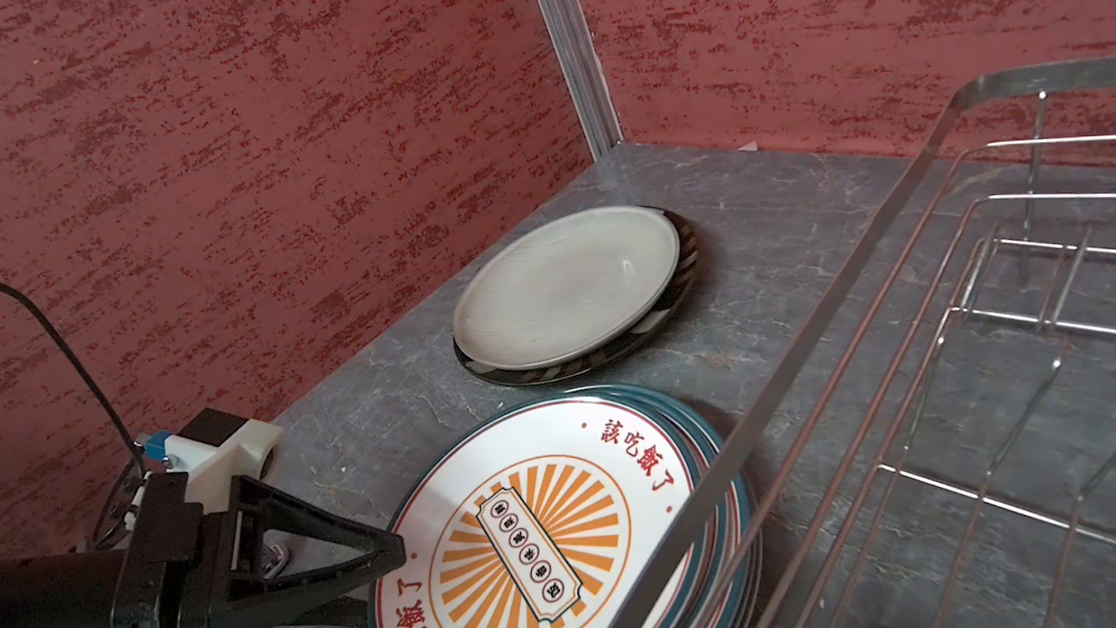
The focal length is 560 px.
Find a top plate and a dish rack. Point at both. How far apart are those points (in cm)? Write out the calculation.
Top plate: pixel (570, 285), depth ≈ 49.6 cm
Dish rack: pixel (1095, 513), depth ≈ 23.5 cm
Gap across the image ≈ 24.9 cm
Depth gap = 49.6 - 23.5 = 26.1 cm
Total distance = sqrt(gap across the image^2 + depth gap^2) = sqrt(24.9^2 + 26.1^2) = 36.1 cm
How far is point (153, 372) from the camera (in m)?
0.546
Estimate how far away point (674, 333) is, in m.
0.425
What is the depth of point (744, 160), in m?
0.576
